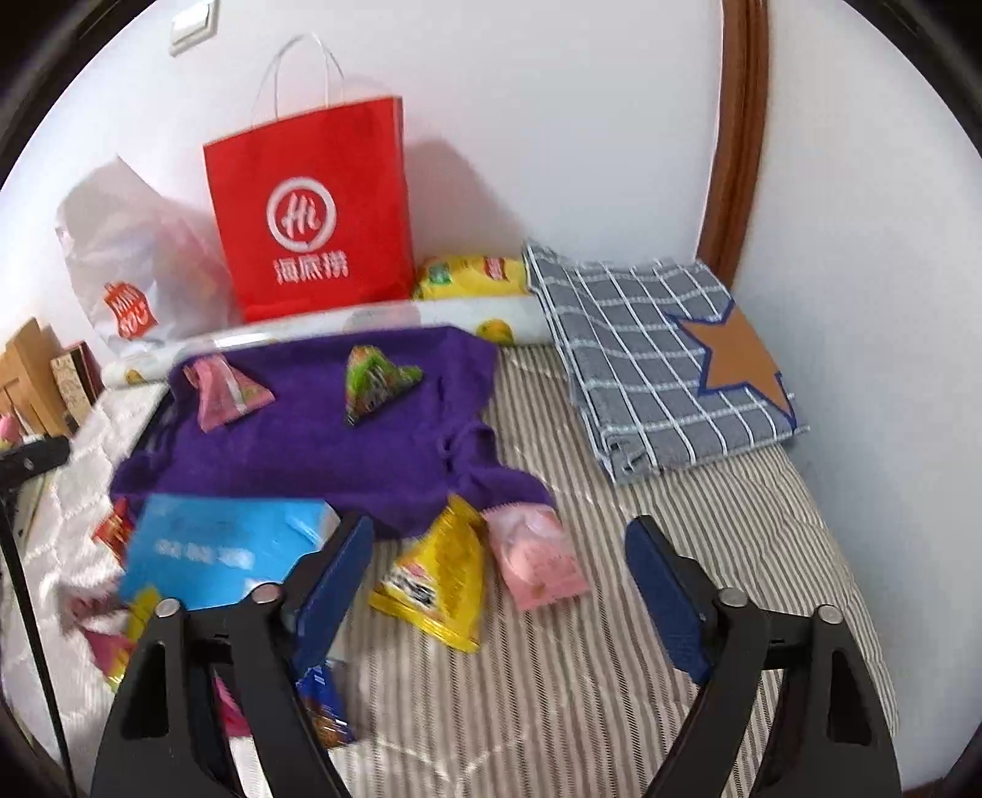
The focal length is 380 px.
Check whether the width of the pink packet at x=537, y=555 is under 9.8 centimeters.
1. No
2. Yes

2

distance from the yellow pouch at x=439, y=582 to the pink packet at x=537, y=555?
1. 9.8 centimeters
2. 3.7 centimeters
3. 2.3 centimeters
4. 6.0 centimeters

4

